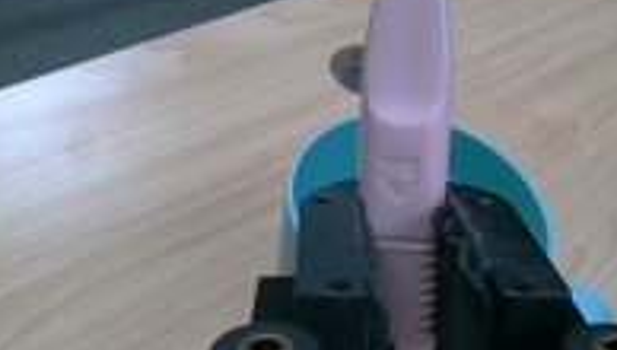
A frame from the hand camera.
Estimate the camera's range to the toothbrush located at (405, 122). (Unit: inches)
3.9 in.
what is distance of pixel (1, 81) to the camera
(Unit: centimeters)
126.9 cm.
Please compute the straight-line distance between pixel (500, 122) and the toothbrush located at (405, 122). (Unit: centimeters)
34.1 cm.
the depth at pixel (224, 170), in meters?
0.357 m.
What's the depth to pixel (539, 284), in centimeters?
7.8 cm.
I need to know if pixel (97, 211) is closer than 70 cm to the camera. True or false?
True.
